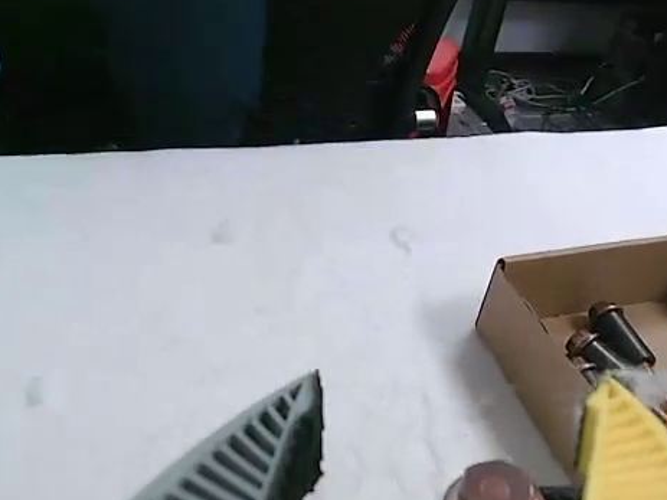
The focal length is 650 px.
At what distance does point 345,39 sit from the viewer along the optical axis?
0.71 metres

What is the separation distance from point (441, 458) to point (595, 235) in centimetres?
24.1

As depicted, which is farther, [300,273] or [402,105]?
[402,105]

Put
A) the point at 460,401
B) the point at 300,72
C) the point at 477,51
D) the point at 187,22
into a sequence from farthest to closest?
1. the point at 477,51
2. the point at 300,72
3. the point at 187,22
4. the point at 460,401

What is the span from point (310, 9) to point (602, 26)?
2.42 meters

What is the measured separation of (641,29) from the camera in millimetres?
2592

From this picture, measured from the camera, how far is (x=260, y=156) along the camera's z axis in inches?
19.83

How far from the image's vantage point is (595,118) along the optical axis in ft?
8.68

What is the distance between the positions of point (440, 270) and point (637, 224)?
0.18 m

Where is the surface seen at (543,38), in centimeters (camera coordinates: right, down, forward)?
(86.5, -87.1, 265.0)

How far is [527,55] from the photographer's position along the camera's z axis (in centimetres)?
268.2

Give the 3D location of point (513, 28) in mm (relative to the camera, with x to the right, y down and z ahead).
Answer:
(721, -888, 2584)

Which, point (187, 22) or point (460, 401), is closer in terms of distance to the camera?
point (460, 401)

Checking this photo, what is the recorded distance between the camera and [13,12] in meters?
0.60

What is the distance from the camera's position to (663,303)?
1.357 feet

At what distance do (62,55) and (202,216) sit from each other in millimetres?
258

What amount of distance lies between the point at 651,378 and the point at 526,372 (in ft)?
0.24

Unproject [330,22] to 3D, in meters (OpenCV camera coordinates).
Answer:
(-0.003, -0.236, 0.680)

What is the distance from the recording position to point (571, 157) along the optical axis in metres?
0.56

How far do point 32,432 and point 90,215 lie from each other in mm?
166

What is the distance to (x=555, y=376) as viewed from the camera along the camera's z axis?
1.006 feet

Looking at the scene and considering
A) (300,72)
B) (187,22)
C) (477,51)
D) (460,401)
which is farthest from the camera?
(477,51)

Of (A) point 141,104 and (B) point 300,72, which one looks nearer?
(A) point 141,104
